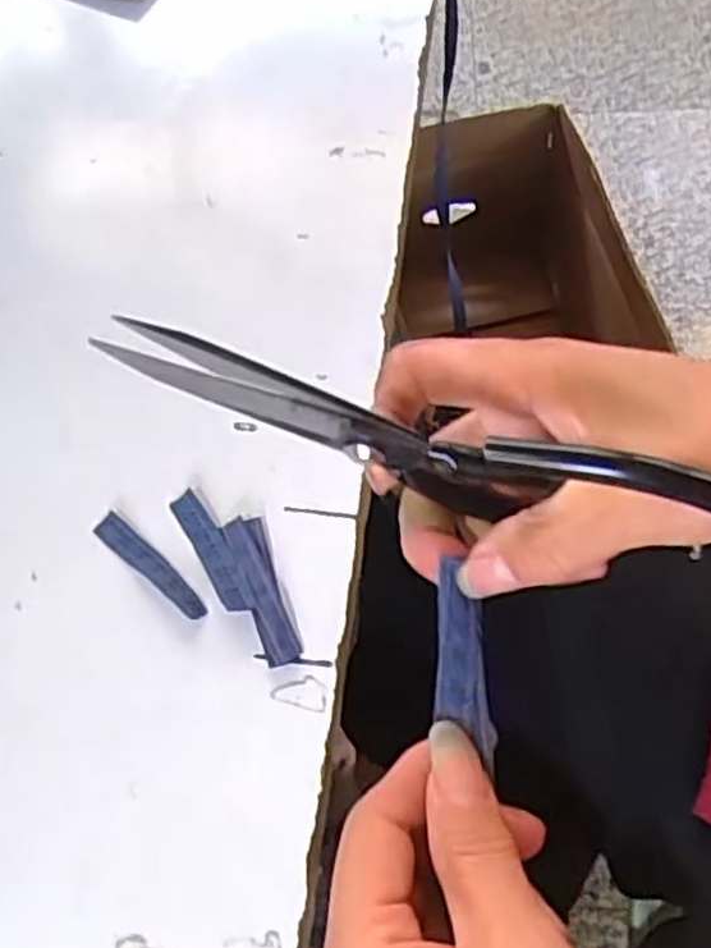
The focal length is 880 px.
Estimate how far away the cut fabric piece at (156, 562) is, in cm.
32.7
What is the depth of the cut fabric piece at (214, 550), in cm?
32.6
